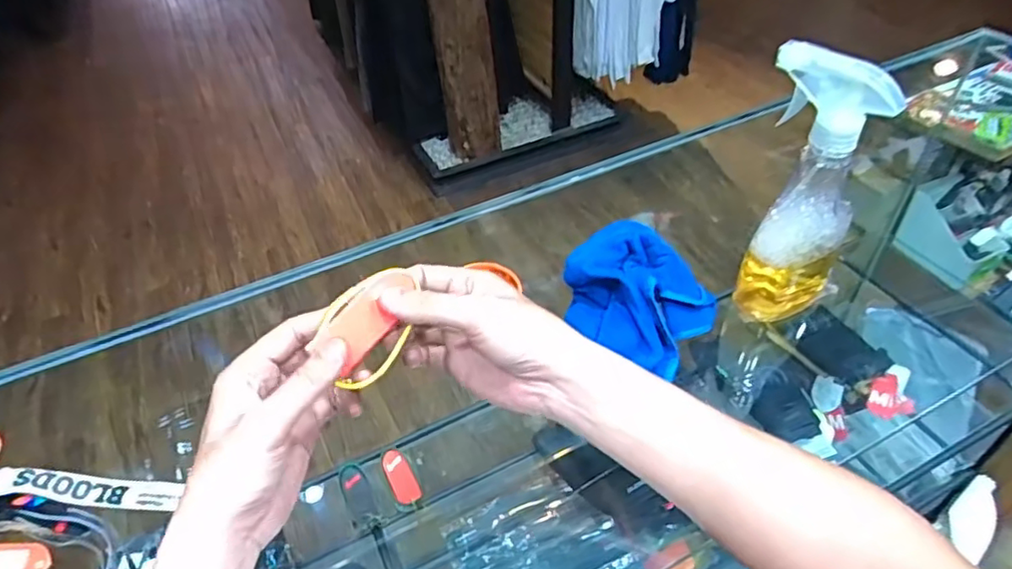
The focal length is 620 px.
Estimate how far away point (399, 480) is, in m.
0.748
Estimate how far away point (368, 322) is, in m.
0.367
